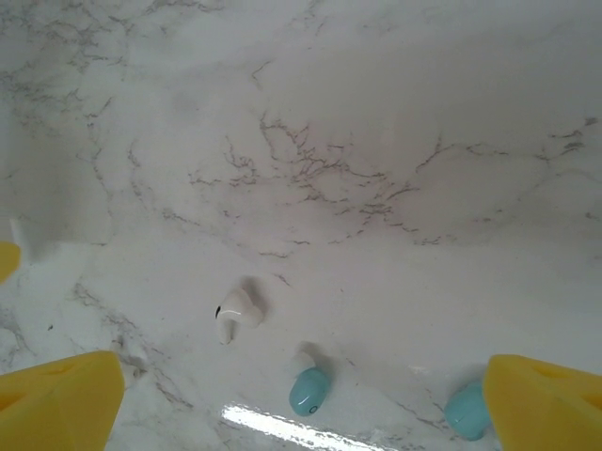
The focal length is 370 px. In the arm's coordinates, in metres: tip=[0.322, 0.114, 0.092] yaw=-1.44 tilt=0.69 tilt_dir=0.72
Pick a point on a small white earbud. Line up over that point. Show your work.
Small white earbud: pixel (237, 309)
Going straight down, the gripper lands at: (380, 324)
Error right in the picture ~ -0.070 m
Error up in the picture ~ 0.005 m
Picture right, in the arm's axes = (cos(yaw), sin(yaw)) = (cos(-1.44), sin(-1.44)) = (0.130, -0.991)
Picture up, in the arm's axes = (-sin(yaw), cos(yaw)) = (0.991, 0.130)
Move = error right * picture right + error up * picture up = -0.070 * (0.130, -0.991) + 0.005 * (0.991, 0.130) = (-0.004, 0.070) m
New position = tip + move = (0.322, 0.114) + (-0.004, 0.070) = (0.318, 0.184) m
Length of the move = sqrt((-0.004)**2 + 0.070**2) = 0.070 m
Lined up already (within 0.02 m)? 0.070 >= 0.02, so no
